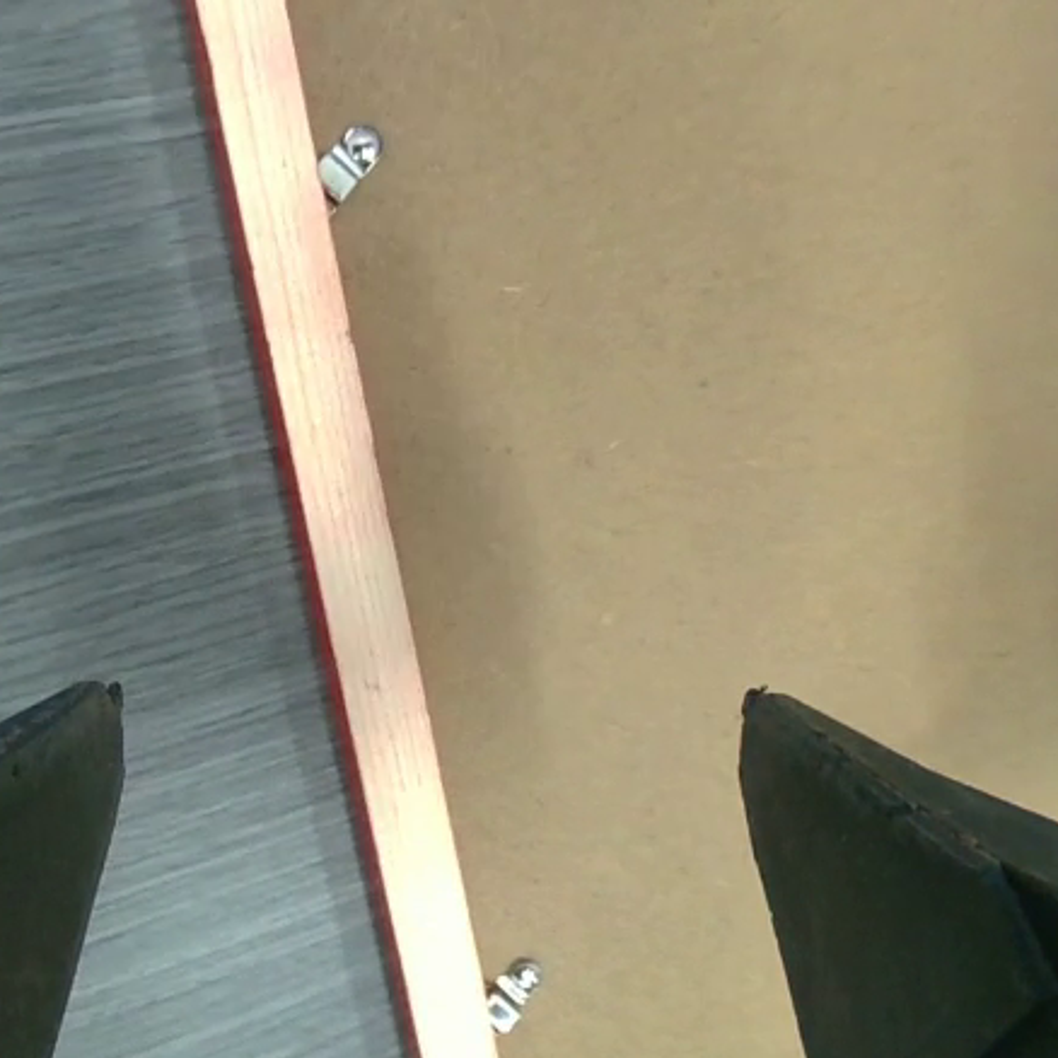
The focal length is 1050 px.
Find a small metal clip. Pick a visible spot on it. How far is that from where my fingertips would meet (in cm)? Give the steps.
Where the fingertips would meet: pixel (428, 711), depth: about 14.9 cm
Small metal clip: pixel (351, 158), depth: about 19.6 cm
Forward = object depth - fingertip depth = 19.6 - 14.9 = 4.7 cm
Right of the fingertips: about -1.5 cm
Down from the fingertips: about -9.9 cm
Distance = sqrt(forward^2 + right^2 + down^2) = sqrt(4.7^2 + (-1.5)^2 + (-9.9)^2) = 11.1 cm
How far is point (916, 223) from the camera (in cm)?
23.0
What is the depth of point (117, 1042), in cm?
21.6
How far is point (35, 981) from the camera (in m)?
0.118
